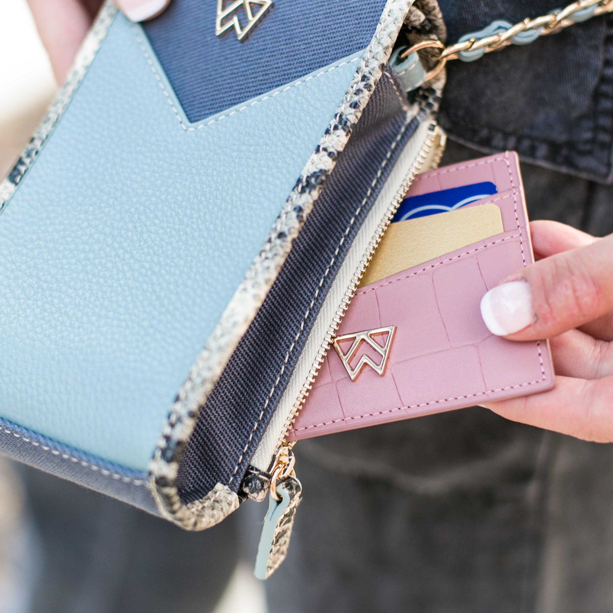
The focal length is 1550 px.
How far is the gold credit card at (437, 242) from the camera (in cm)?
46.8
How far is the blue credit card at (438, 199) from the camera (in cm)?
47.5
